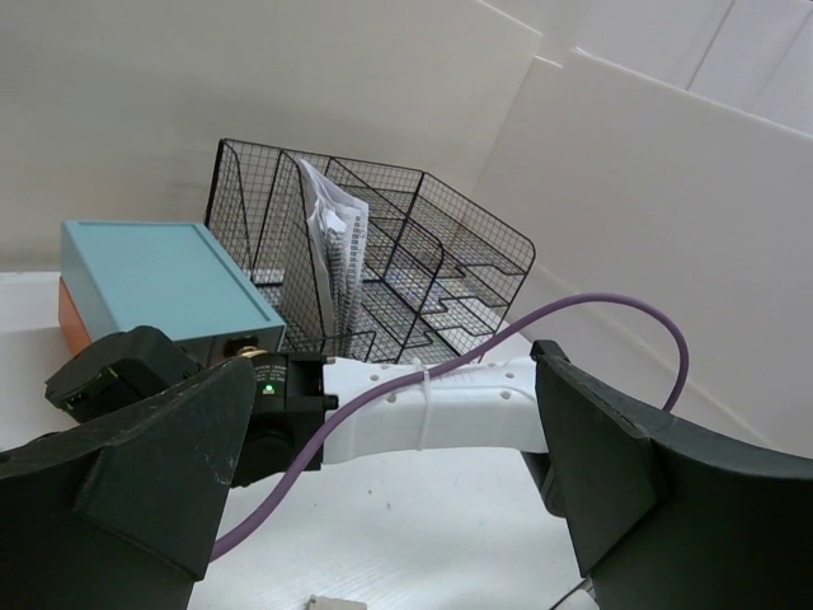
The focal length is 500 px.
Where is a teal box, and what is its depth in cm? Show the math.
Position in the image: (165, 276)
Edges: (69, 291), (261, 294)
Size in the image = sqrt((261 - 69)**2 + (294 - 291)**2) = 192 px
Physical size ~ 20.6 cm
Distance from the camera = focal length * physical size / size in the image = 500 * 20.6 / 192 = 53.6 cm
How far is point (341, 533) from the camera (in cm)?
52.4
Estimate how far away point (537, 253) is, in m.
1.05
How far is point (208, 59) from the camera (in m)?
0.68
